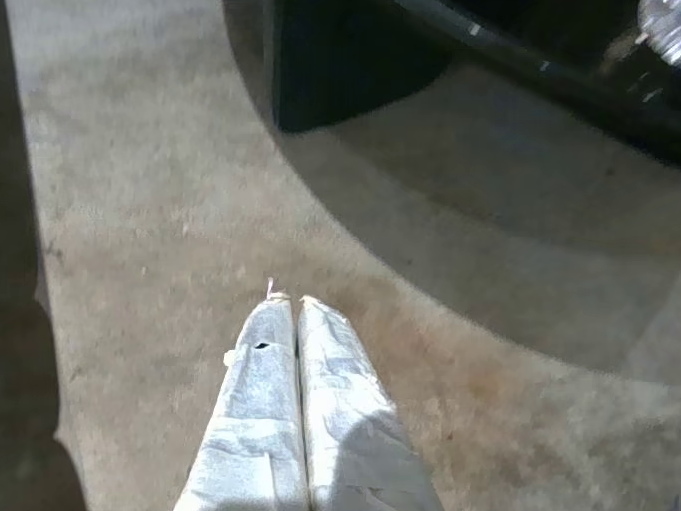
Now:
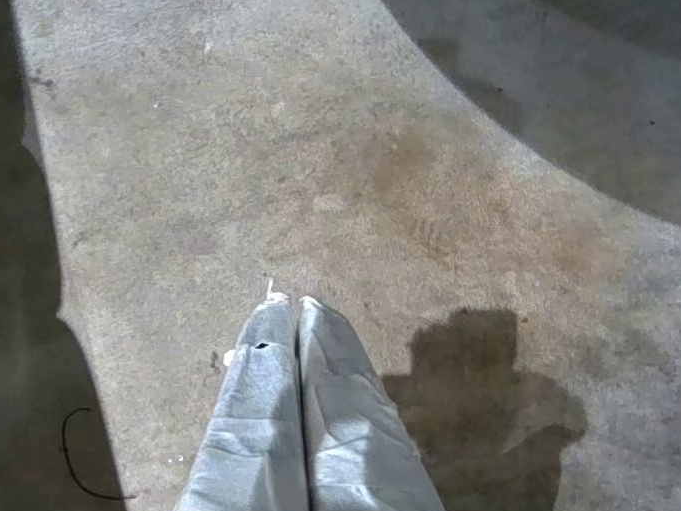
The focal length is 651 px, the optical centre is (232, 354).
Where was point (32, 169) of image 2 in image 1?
[41, 317]
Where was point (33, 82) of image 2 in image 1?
[46, 252]
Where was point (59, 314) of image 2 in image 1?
[56, 435]
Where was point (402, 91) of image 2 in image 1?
[336, 261]
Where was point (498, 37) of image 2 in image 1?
[405, 224]
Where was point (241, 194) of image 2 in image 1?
[212, 337]
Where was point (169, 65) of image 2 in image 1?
[154, 241]
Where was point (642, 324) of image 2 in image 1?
[546, 439]
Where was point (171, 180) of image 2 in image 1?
[155, 326]
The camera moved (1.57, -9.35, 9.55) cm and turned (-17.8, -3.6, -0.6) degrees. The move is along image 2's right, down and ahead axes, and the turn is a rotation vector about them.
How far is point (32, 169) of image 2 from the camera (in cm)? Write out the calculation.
In image 1: (41, 317)
Lens distortion: small
Without the rotation = (41, 317) rotated by (17.8, 3.6, 0.6) degrees = (75, 104)
Parallax in y = 104 - 169 = -65 px
Pixels from centre = 104 - 354 = -250 px
Depth = (focal length * move down - pixels from centre * move ahead) / parallax = (651 * (-9.35) - (-250) * 9.55) / (-65) = (-6086.85 - (-2387.5)) / (-65) = -3699.35 / (-65) = 56.9 cm
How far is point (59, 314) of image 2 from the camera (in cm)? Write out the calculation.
In image 1: (56, 435)
Lens distortion: small
Without the rotation = (56, 435) rotated by (17.8, 3.6, 0.6) degrees = (98, 230)
Parallax in y = 230 - 314 = -84 px
Pixels from centre = 230 - 354 = -124 px
Depth = (focal length * move down - pixels from centre * move ahead) / parallax = (651 * (-9.35) - (-124) * 9.55) / (-84) = (-6086.85 - (-1184.2)) / (-84) = -4902.65 / (-84) = 58.4 cm
